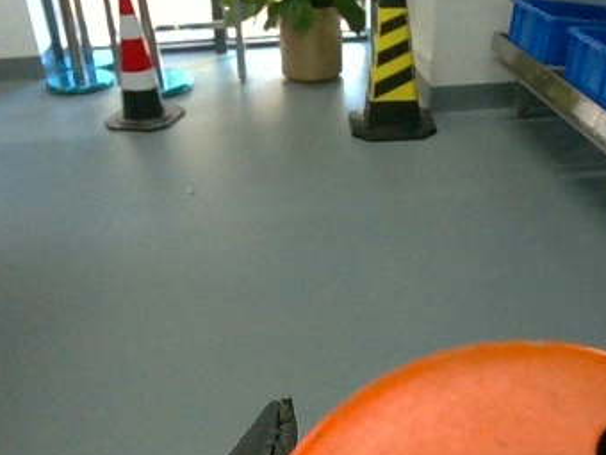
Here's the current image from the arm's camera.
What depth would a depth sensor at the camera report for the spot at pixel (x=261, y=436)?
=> 99 mm.
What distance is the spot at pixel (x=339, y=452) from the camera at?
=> 82 mm.
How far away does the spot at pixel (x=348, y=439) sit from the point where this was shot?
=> 82 mm.
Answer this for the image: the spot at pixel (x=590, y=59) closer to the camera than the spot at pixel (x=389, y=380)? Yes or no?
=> No.
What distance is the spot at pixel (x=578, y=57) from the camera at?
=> 2195 mm.
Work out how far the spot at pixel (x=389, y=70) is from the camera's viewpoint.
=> 2827 mm.
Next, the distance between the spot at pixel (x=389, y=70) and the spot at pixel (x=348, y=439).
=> 2840 mm.
